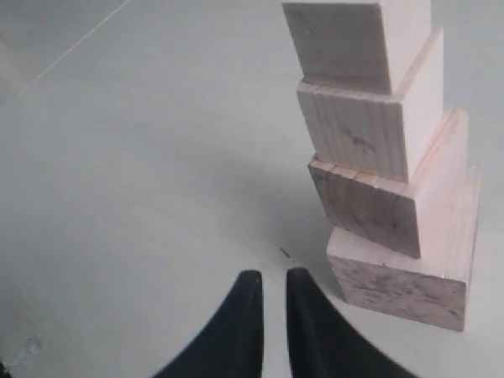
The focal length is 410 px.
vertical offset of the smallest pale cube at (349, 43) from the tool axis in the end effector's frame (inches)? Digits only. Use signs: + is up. 2.7
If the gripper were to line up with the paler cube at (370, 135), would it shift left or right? right
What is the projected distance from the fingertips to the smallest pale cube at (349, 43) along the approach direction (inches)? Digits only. 2.3
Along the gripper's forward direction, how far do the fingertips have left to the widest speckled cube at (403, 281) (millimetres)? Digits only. 110
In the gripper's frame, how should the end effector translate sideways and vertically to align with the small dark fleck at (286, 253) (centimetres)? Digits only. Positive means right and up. [1.7, -10.8]
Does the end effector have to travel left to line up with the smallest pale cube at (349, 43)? no
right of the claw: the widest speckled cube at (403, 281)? yes
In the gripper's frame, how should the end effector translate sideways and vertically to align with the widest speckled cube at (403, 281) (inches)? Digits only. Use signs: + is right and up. [3.2, -2.6]
